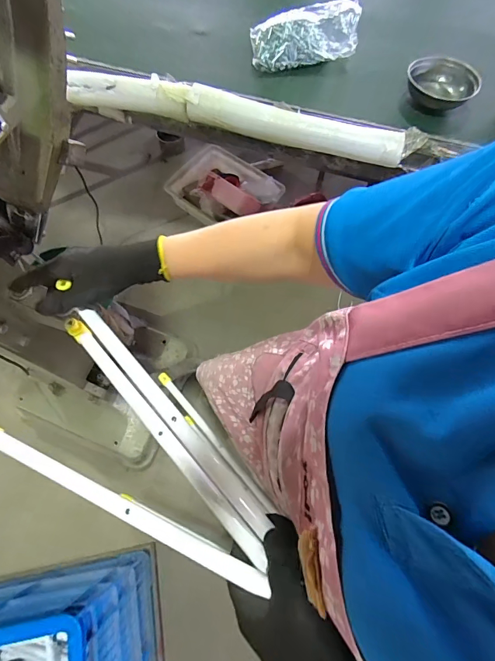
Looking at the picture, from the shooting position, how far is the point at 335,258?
0.314m

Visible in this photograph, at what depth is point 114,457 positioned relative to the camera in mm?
1296

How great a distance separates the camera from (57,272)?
0.389 metres

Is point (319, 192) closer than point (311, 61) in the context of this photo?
No

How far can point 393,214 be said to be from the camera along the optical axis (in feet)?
0.881

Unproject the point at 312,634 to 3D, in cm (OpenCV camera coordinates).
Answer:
(4.4, 21.4, 29.4)

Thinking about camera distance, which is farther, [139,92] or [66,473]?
[139,92]

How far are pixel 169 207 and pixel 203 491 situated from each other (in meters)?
1.616

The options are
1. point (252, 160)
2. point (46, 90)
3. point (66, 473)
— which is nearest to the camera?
point (46, 90)

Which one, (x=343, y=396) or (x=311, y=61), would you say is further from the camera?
(x=311, y=61)

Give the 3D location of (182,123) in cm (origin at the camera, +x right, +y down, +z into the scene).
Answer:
(-16.5, -52.1, 85.4)

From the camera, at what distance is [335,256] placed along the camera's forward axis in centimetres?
31.5

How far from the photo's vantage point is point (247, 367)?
71.1 cm

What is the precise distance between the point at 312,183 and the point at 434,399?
1859mm

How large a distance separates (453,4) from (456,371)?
1720mm

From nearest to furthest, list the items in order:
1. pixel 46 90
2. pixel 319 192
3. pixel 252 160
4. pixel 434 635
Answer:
pixel 434 635
pixel 46 90
pixel 319 192
pixel 252 160

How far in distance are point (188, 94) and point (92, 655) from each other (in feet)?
3.726

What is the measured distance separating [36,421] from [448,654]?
1487mm

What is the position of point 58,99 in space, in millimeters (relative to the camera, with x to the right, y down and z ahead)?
(-146, -179, 255)

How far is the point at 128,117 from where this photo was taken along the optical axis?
868mm

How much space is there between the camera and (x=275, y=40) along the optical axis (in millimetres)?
833

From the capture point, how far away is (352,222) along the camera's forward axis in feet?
1.009

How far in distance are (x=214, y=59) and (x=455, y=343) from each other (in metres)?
1.030
